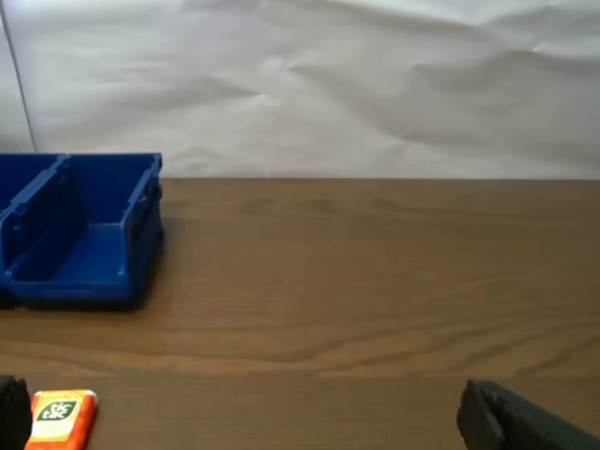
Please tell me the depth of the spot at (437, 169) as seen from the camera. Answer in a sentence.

The estimated depth of the spot at (437, 169) from the camera is 72.0 centimetres.

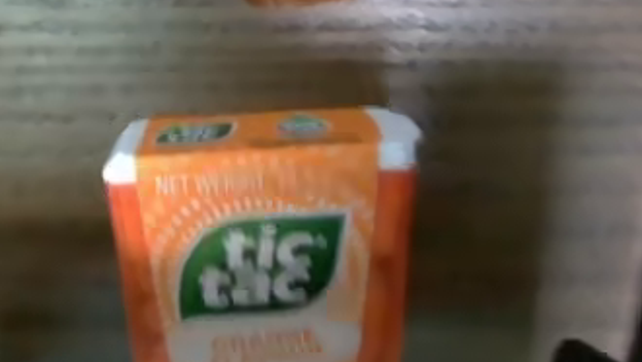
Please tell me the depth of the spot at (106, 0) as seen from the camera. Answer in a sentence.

The estimated depth of the spot at (106, 0) from the camera is 7.9 centimetres.

